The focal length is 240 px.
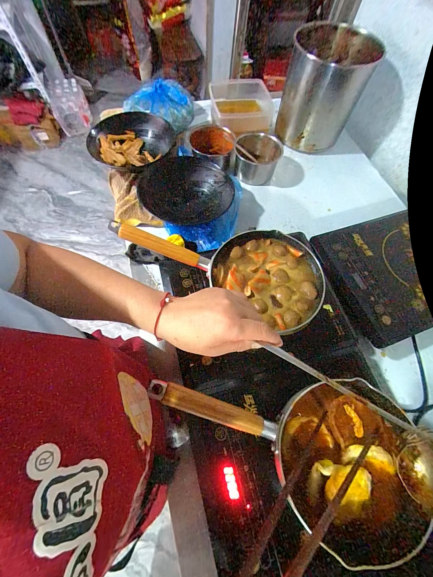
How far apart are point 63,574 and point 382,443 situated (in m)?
0.40

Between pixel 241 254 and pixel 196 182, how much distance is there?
0.31m

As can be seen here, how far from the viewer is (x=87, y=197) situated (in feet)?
6.38

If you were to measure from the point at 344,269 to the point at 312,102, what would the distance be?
488mm

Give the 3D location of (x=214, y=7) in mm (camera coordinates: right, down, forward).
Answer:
(-16, -2060, 1765)

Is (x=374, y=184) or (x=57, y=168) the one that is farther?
(x=57, y=168)

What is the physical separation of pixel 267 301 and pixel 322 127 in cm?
59.8

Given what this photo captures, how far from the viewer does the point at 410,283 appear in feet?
1.68

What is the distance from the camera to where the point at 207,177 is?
63.4cm

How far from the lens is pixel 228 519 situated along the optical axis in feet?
1.14

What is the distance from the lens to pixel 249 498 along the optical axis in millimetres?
350

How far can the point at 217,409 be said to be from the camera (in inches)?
12.23

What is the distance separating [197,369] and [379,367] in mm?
379

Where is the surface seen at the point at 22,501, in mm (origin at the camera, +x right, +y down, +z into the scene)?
(-119, 131, 148)

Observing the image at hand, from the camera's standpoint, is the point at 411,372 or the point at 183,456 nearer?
the point at 183,456

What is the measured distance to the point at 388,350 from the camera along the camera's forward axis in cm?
50.7

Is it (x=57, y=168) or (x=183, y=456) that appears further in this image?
(x=57, y=168)

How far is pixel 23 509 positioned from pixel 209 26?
2.95 metres

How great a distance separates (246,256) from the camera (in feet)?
1.49

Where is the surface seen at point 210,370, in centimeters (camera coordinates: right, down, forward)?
(-1.1, 14.5, 42.6)

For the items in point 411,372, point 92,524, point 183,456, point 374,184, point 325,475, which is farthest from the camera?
point 374,184

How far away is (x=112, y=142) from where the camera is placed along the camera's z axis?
707 mm

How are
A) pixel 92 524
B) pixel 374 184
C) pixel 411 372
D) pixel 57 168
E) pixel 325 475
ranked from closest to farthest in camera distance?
pixel 92 524
pixel 325 475
pixel 411 372
pixel 374 184
pixel 57 168
